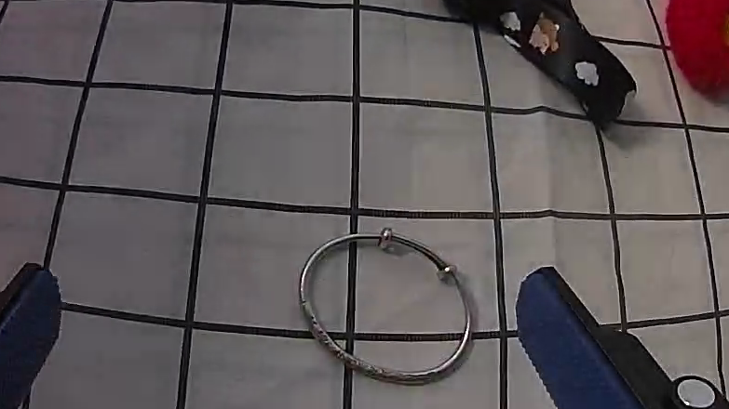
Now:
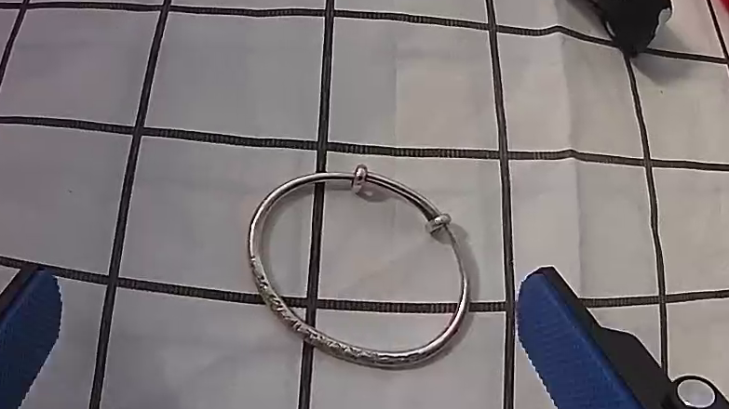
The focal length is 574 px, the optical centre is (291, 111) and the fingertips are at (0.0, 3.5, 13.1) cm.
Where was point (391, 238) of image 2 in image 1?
[410, 284]
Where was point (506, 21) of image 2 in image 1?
[499, 103]
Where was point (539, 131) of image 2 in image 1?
[525, 195]
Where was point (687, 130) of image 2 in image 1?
[648, 188]
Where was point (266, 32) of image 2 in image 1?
[305, 116]
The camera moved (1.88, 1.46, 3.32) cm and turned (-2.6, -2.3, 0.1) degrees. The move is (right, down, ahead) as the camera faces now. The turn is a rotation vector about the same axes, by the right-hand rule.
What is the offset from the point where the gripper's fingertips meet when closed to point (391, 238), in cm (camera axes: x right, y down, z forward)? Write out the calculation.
In image 1: (410, 284)
Lens distortion: too large to triangulate
Depth by eye ≈ 13.2 cm
Right of the camera = (x − centre x) × depth ÷ focal length = (391 − 291) × 13.2 ÷ 574 = 2.3 cm
Down from the camera = (y − centre y) × depth ÷ focal length = (238 − 111) × 13.2 ÷ 574 = 2.9 cm
From the fingertips = (right, down, depth) − fingertips = (2.3, 2.9, 13.2) − (0.0, 3.5, 13.1) = (2.3, -0.6, 0.1) cm
Between the fingers? maybe
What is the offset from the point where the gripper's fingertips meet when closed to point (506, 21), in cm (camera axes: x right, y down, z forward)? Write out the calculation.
In image 1: (499, 103)
Lens distortion: too large to triangulate
Depth by eye ≈ 15.8 cm
Right of the camera ≈ 6.3 cm
Down from the camera ≈ -2.6 cm
From the fingertips = (right, down, depth) − fingertips = (6.3, -2.6, 15.8) − (0.0, 3.5, 13.1) = (6.3, -6.1, 2.7) cm
Between the fingers? no
